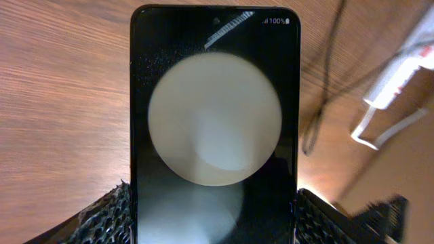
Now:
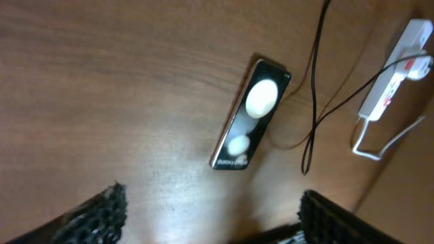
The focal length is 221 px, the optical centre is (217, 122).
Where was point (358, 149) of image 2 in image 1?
[359, 136]
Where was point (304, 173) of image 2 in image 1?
[305, 153]
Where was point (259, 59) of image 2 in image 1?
hidden
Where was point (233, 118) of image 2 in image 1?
hidden
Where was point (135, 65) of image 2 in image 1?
hidden
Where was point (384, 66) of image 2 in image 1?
[399, 50]
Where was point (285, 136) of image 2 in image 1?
hidden
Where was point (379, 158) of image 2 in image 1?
[376, 148]
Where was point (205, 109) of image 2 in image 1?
hidden
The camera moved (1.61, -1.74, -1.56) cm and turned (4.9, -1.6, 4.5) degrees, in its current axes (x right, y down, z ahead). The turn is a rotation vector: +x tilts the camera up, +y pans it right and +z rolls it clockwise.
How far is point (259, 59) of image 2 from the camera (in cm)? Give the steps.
In image 1: hidden, so can't triangulate
Estimated depth ~ 27.6 cm
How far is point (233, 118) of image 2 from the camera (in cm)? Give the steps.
In image 1: hidden, so can't triangulate
Estimated depth ~ 29.7 cm
